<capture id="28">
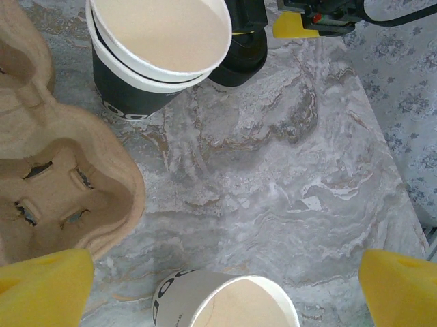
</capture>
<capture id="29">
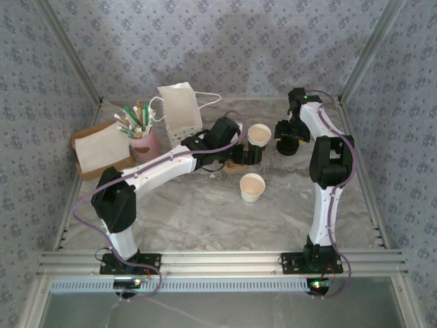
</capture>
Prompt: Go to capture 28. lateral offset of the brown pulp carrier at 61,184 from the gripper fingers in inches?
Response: Roughly 5.0 in left.

